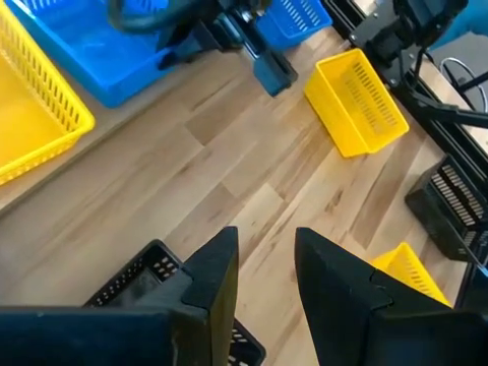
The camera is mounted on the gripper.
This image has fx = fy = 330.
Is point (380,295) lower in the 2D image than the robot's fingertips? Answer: yes
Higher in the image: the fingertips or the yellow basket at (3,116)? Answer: the yellow basket at (3,116)
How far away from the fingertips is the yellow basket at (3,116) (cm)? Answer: 29.8
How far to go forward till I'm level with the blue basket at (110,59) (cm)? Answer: 29.5
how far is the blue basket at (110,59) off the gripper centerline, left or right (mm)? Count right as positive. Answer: -159
